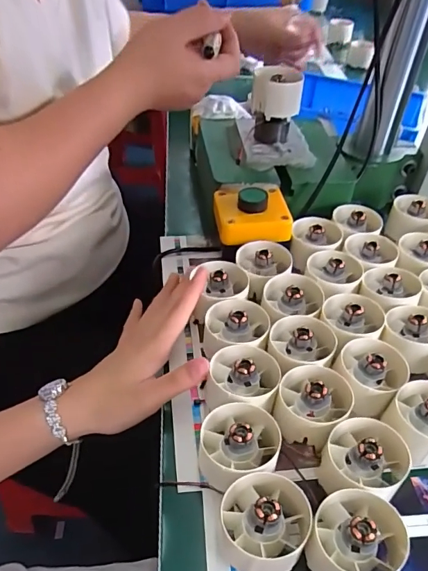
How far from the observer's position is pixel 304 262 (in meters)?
0.420

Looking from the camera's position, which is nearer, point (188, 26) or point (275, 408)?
point (275, 408)

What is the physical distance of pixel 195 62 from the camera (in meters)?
0.477

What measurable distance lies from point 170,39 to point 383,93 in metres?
0.238

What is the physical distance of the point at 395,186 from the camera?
0.573 m

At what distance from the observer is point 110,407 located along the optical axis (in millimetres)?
315

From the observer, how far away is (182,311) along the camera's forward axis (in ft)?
1.152

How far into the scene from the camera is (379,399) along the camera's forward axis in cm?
29.9

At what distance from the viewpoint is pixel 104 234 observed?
58.4cm

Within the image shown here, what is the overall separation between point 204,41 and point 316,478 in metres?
0.413

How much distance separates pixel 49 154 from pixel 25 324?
21.4 centimetres

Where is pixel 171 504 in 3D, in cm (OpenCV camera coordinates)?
(-2.8, 14.5, 26.4)

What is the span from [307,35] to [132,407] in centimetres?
63.3

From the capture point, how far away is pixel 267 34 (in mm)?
731

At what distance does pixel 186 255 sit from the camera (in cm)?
47.8

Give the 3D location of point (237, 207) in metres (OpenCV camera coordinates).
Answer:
(0.024, -0.068, 0.457)

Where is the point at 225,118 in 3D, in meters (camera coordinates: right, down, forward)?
(0.015, -0.194, 0.606)

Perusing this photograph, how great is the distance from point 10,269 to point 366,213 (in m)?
0.389

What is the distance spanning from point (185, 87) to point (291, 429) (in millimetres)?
367
